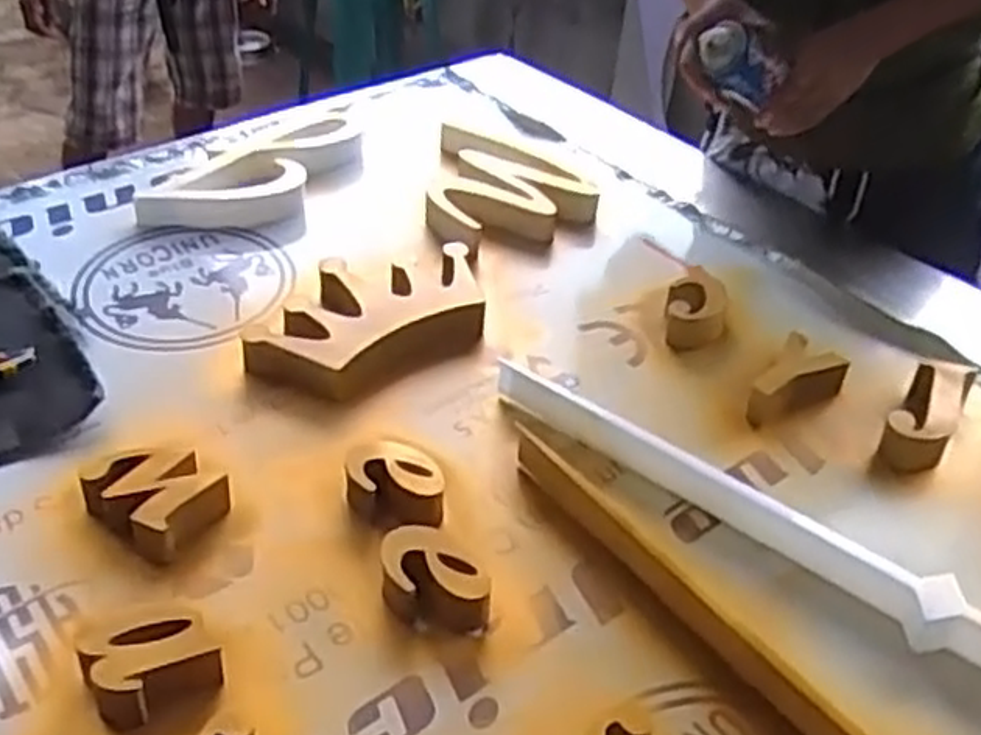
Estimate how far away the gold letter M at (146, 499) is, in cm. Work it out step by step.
Endpoints: (82, 498), (230, 498)
True size ≈ 12.6 cm
Size in the image = 230 − 82 = 148 px
Focal length ≈ 1020 px
Depth = focal length × true size ÷ size in the image = 1020 × 12.6 ÷ 148 = 86.8 cm
